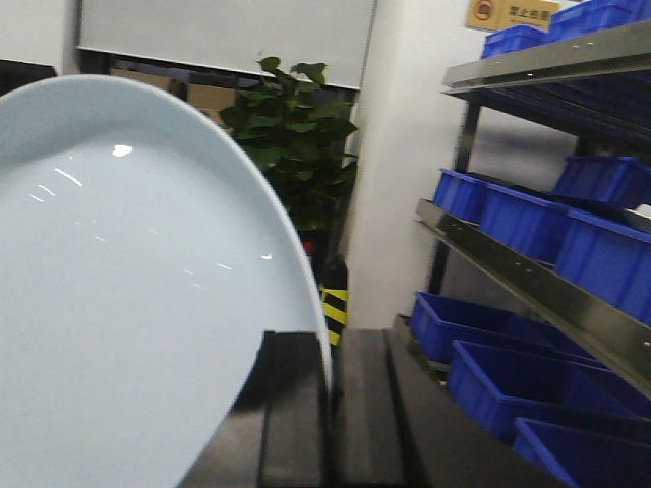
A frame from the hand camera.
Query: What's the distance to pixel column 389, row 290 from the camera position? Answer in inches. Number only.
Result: 92.5
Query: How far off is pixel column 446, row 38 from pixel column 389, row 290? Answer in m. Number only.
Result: 1.134
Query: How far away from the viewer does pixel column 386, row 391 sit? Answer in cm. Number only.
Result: 8.9
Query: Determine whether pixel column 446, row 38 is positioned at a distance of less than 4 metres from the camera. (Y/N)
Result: Y
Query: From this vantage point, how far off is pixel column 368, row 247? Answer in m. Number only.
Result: 2.320
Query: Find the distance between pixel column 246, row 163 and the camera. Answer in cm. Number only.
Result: 15.0
